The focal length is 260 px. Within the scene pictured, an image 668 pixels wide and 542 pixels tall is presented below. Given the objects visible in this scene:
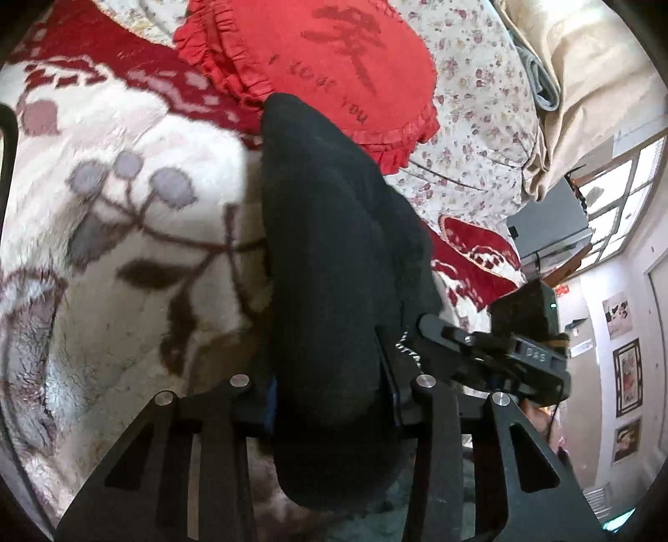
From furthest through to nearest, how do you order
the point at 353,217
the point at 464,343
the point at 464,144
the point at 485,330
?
the point at 464,144, the point at 485,330, the point at 464,343, the point at 353,217

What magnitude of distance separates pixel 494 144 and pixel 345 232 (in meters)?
0.75

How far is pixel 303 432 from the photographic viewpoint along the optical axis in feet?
0.26

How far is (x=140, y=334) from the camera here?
82 mm

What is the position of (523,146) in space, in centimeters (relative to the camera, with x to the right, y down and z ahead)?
(61.8, -40.5, 57.8)

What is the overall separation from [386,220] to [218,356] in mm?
123

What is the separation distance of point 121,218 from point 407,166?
403mm

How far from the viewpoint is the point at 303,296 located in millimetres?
97

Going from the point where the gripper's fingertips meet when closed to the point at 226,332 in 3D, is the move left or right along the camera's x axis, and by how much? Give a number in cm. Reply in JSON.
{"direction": "left", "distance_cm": 4.8}

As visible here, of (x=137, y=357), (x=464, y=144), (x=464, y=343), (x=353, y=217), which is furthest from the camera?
(x=464, y=144)

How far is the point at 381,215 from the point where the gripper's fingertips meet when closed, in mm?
81

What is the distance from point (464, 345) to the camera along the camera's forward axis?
0.16 metres

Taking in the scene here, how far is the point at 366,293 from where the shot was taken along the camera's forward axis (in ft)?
0.36

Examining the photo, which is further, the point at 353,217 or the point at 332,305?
the point at 353,217

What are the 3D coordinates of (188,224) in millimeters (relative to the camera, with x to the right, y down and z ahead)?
(-71, -24, 114)

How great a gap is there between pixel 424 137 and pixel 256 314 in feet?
1.39

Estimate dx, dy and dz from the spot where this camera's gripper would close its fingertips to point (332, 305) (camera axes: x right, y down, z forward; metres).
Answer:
(0.001, -0.022, -0.034)

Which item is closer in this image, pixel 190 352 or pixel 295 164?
pixel 190 352

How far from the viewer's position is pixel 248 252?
0.13 meters

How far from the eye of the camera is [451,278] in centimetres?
37.0

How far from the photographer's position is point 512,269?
630 millimetres

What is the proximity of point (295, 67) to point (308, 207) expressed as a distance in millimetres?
195

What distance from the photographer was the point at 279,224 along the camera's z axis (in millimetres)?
112

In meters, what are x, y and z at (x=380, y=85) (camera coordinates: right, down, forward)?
(0.062, -0.232, 0.253)

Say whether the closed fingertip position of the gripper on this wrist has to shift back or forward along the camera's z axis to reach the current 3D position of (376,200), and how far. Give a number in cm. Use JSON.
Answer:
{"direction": "forward", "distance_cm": 2.5}

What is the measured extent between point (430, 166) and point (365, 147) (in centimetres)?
29.1

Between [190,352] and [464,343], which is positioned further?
[464,343]
